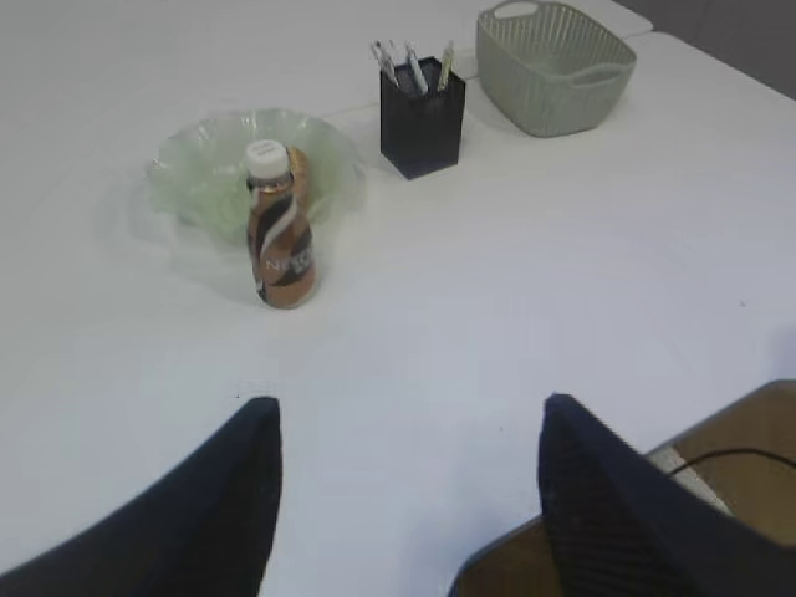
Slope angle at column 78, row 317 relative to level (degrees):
0
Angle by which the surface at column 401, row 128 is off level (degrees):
89
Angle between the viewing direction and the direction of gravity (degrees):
42
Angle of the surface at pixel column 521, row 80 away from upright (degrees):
8
